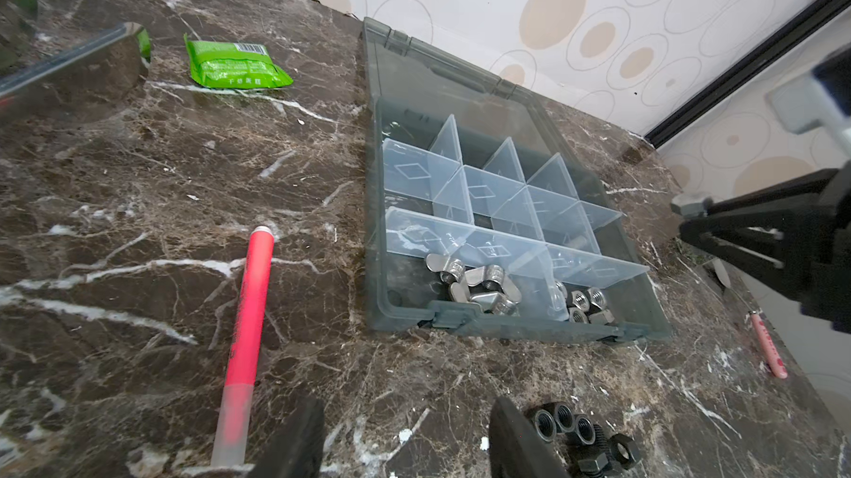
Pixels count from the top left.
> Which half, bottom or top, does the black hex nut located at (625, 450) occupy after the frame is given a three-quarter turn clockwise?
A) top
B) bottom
A) top
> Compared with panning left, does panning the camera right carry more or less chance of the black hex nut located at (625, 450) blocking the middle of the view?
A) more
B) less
A) more
